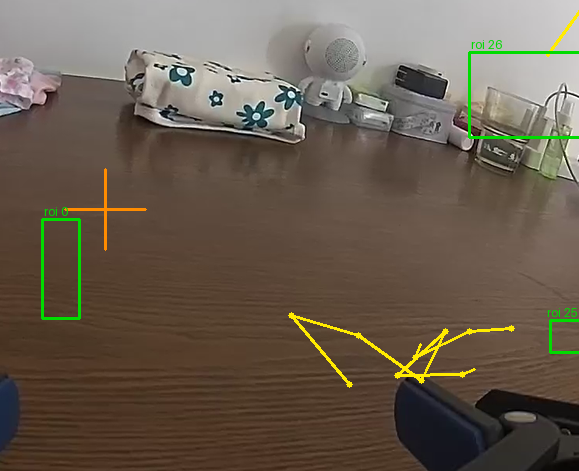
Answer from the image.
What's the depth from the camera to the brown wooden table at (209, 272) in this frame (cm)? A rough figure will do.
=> Its depth is about 29 cm.
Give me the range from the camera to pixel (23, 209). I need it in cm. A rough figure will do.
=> About 30 cm from the camera.
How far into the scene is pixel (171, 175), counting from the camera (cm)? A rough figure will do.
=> Maybe 42 cm.
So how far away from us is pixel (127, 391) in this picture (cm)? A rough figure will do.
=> Maybe 19 cm.
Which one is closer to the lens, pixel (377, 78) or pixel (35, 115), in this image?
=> Going with pixel (35, 115).
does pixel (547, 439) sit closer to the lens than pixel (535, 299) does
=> yes
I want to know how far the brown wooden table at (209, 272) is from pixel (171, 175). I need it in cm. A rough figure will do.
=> Just about 15 cm.
